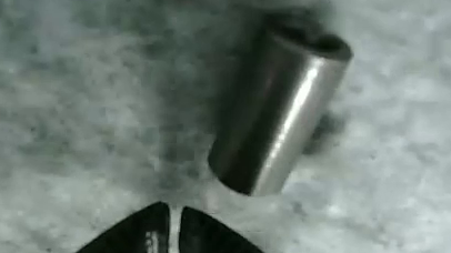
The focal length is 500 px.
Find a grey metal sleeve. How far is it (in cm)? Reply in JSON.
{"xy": [289, 81], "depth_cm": 9.6}
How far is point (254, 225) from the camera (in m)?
0.129
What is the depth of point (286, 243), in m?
0.132
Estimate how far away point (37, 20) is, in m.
0.098
